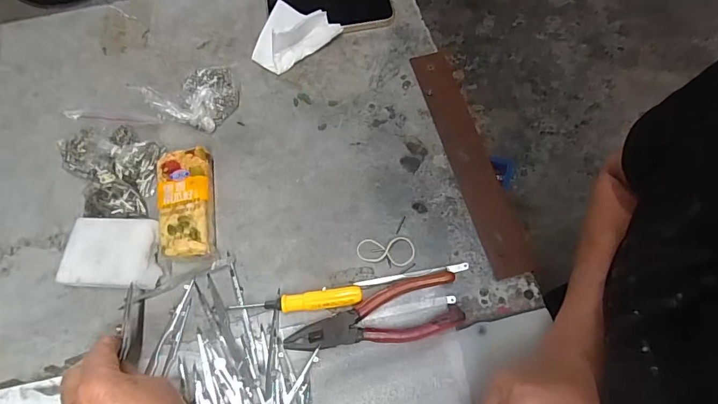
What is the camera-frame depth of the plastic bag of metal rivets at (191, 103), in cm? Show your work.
Edge pixels: (144, 101), (236, 81)
Real size parallel to the image plane ≈ 10.0 cm
Size in pixels = √((236 - 144)² + (101 - 81)²) = 94 px
Focal length ≈ 410 px
Depth = focal length · real size / size in pixels = 410 · 10.0 / 94 = 43.6 cm
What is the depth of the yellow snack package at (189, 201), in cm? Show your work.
Edge pixels: (184, 149), (186, 257)
Real size parallel to the image plane ≈ 10.2 cm
Size in pixels = √((186 - 184)² + (257 - 149)²) = 108 px
Depth = focal length · real size / size in pixels = 410 · 10.2 / 108 = 38.7 cm
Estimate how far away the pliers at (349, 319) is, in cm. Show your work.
Edge pixels: (284, 348), (455, 306)
Real size parallel to the image plane ≈ 14.7 cm
Size in pixels = √((455 - 284)² + (348 - 306)²) = 176 px
Depth = focal length · real size / size in pixels = 410 · 14.7 / 176 = 34.2 cm
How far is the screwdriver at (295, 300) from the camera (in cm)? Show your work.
Edge pixels: (229, 309), (363, 291)
Real size parallel to the image plane ≈ 11.8 cm
Size in pixels = √((363 - 229)² + (309 - 291)²) = 135 px
Depth = focal length · real size / size in pixels = 410 · 11.8 / 135 = 35.8 cm
